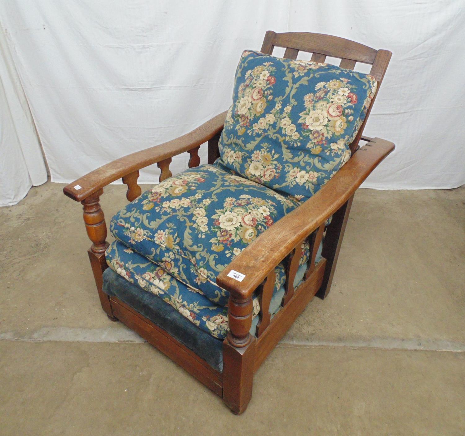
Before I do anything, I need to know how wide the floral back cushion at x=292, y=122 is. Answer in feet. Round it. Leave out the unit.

2

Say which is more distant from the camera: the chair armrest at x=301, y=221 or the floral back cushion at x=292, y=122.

floral back cushion

